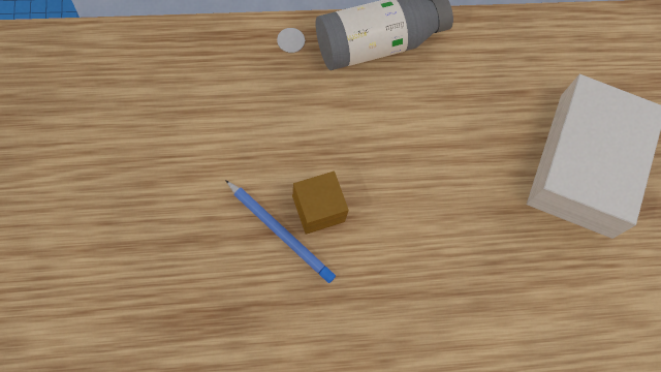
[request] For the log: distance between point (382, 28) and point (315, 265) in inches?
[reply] 8
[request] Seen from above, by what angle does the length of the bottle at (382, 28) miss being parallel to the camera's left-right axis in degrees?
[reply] 18
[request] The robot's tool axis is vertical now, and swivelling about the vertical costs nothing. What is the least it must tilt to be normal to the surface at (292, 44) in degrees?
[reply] 1
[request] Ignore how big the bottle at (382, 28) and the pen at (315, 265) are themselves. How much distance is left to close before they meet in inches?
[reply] 5
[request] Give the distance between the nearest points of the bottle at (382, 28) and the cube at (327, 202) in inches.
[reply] 4
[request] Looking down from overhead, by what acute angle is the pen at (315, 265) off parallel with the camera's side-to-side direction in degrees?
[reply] 43
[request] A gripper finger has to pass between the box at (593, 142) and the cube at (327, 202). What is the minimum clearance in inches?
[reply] 6
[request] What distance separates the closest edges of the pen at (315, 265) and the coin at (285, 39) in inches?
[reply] 5
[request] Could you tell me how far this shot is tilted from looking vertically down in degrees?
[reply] 19
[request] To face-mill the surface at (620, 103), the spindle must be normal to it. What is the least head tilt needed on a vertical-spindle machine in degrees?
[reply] 0
